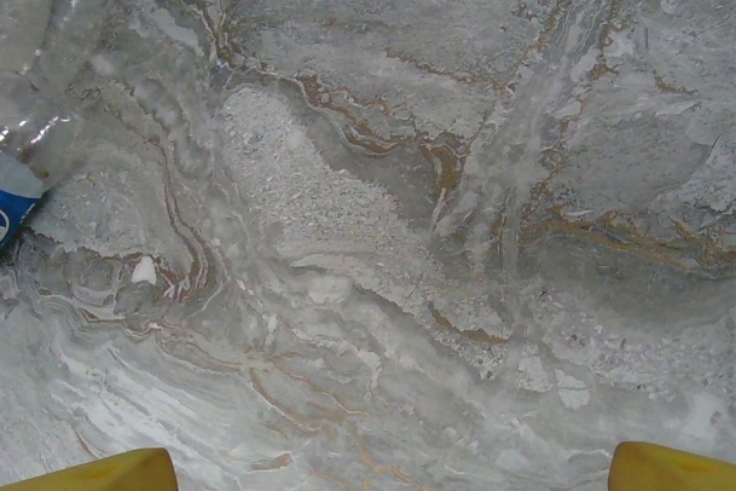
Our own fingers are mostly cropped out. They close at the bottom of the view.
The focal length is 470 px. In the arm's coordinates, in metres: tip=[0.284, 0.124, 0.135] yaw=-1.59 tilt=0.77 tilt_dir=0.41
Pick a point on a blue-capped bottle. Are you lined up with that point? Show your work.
Blue-capped bottle: pixel (39, 132)
Spot straight below the gripper: (497, 436)
Error right in the image ~ -0.324 m
Error up in the image ~ 0.219 m
Image right, in the arm's axes = (cos(yaw), sin(yaw)) = (cos(-1.59), sin(-1.59)) = (-0.019, -1.000)
Image up, in the arm's axes = (-sin(yaw), cos(yaw)) = (1.000, -0.019)
Move = error right * image right + error up * image up = -0.324 * (-0.019, -1.000) + 0.219 * (1.000, -0.019) = (0.225, 0.320) m
Target = tip + move = (0.284, 0.124) + (0.225, 0.320) = (0.509, 0.444) m
Distance to move = sqrt(0.225**2 + 0.320**2) = 0.391 m
Lined up (within 0.02 m)? 0.391 >= 0.02, so no
